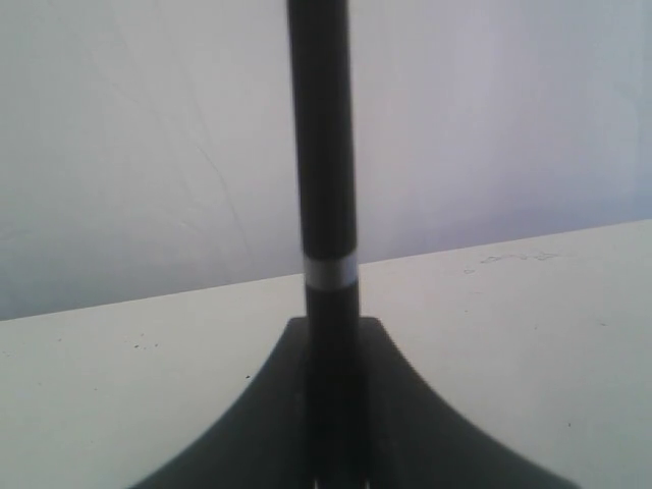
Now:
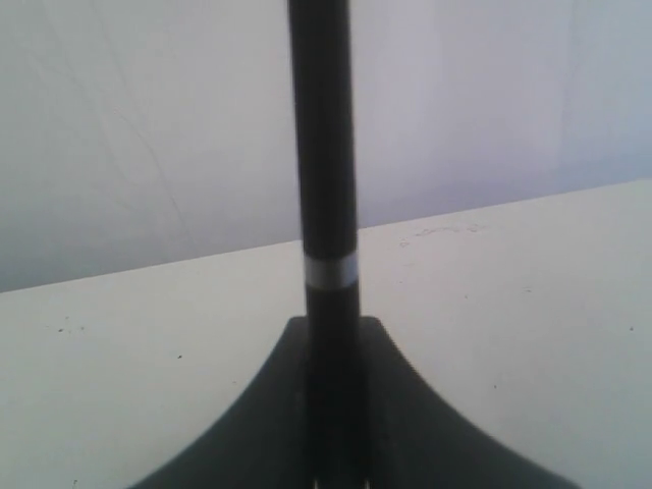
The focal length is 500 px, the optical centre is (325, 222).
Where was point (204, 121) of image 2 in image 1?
[270, 148]
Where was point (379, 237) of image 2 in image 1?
[442, 263]
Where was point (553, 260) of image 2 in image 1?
[631, 292]
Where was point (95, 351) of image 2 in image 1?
[166, 370]
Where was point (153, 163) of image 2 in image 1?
[221, 188]
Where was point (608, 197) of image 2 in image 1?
out of view
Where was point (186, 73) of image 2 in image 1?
[255, 103]
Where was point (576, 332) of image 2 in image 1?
out of view
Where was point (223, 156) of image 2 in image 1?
[287, 181]
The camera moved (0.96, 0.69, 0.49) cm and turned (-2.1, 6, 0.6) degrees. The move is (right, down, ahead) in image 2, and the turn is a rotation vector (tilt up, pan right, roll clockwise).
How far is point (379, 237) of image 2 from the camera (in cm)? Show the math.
In image 1: (442, 263)
Lens distortion: small
Corrected for the turn = (442, 263) rotated by (2.1, -6, -0.6) degrees = (388, 243)
Disparity in x = 388 - 379 = 9 px, too small to triangulate
Depth by eye ≈ 51.5 cm
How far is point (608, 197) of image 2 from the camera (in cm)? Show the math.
In image 1: out of view, so can't triangulate
Depth by eye ≈ 52.4 cm
